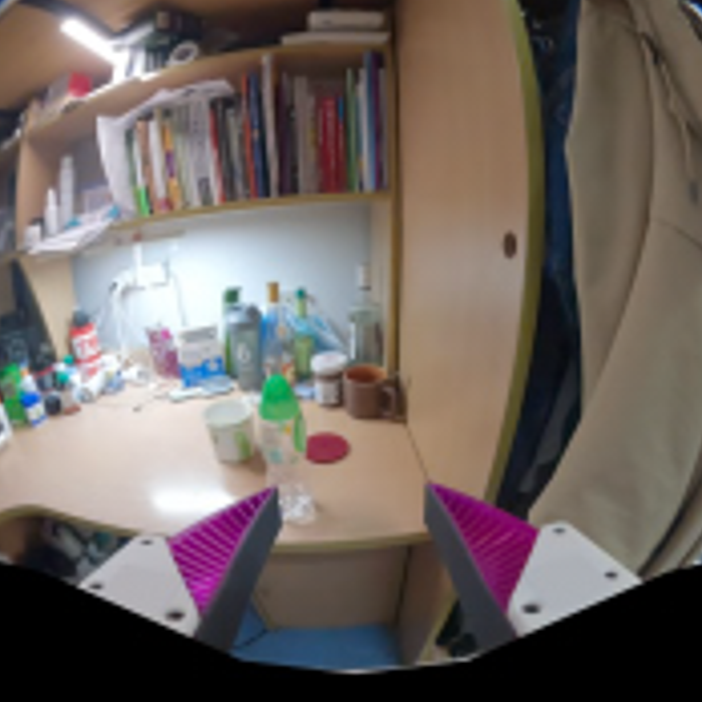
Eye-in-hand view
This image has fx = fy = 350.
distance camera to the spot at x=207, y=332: 87.4 centimeters
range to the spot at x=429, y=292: 54.6 centimeters
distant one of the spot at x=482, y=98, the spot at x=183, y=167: The spot at x=183, y=167
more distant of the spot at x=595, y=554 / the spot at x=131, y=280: The spot at x=131, y=280
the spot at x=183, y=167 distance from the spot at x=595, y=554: 84.9 centimeters
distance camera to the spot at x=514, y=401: 30.4 centimeters
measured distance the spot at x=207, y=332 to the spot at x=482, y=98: 81.3 centimeters
